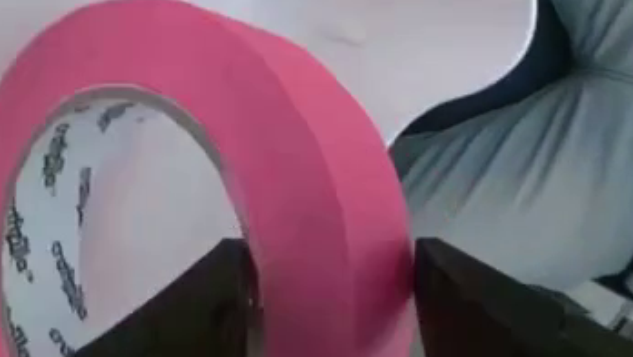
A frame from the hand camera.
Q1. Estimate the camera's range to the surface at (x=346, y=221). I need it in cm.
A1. 9.2 centimeters.

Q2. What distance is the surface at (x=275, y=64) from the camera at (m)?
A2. 0.097 meters.

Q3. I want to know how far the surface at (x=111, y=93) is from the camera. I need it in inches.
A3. Estimated at 4.5 inches.

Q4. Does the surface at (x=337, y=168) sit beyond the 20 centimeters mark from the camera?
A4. no

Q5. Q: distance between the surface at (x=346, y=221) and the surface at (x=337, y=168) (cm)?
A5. That's roughly 0.9 centimeters.

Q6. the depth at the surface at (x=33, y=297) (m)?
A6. Its depth is about 0.146 meters.

